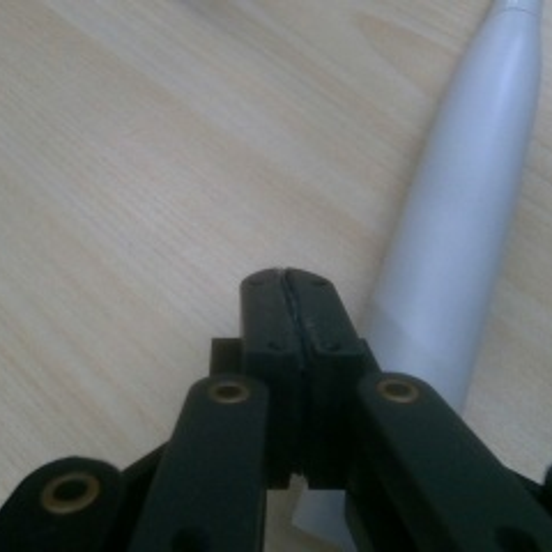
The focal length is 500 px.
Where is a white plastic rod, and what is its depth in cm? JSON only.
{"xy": [431, 295], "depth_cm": 10.5}
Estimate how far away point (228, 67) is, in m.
0.17
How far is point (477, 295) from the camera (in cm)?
12.1
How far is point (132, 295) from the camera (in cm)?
13.7
